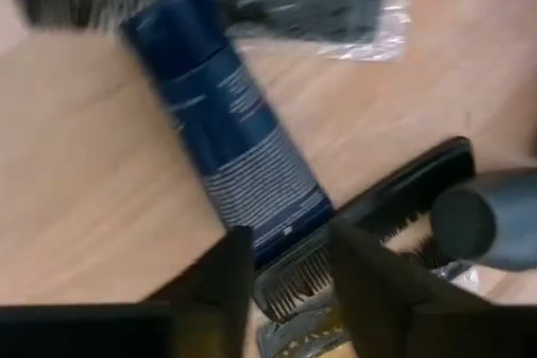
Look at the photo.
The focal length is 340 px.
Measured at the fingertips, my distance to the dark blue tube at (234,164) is 2.8 centimeters.
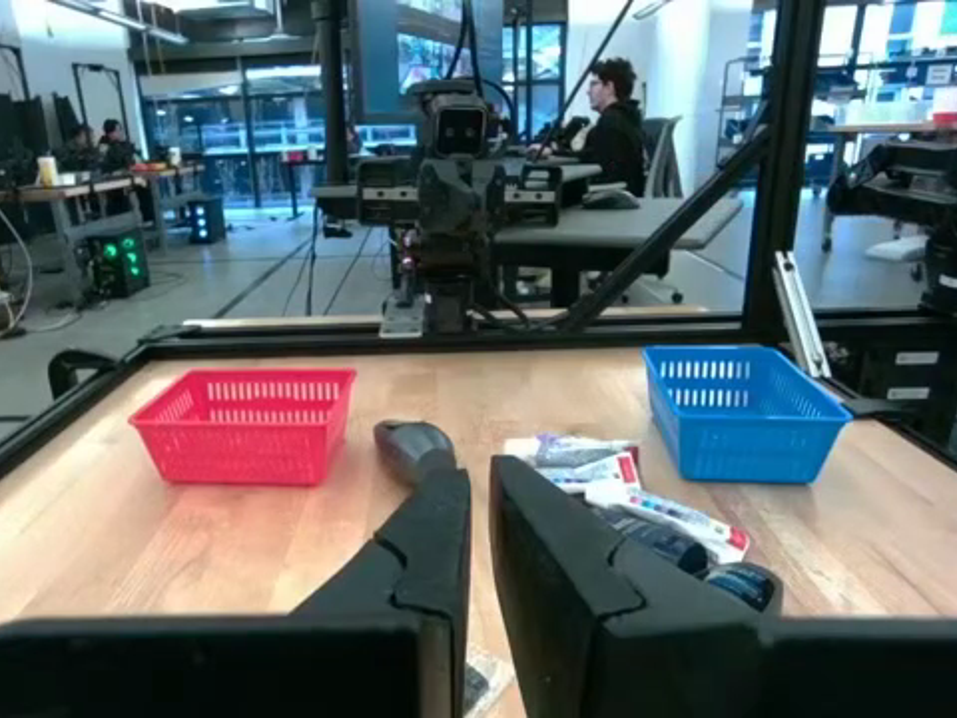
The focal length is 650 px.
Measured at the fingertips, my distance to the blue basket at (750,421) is 39.4 centimeters.
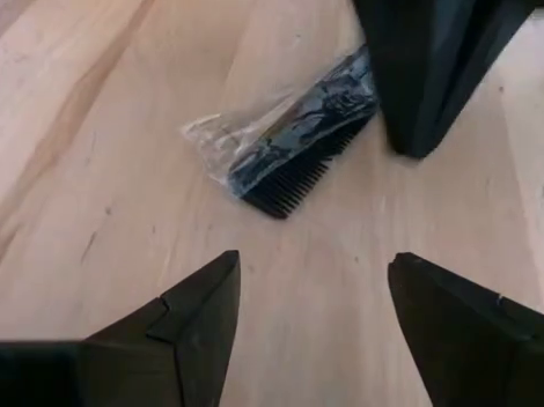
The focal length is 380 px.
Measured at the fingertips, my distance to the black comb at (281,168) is 5.0 centimeters.
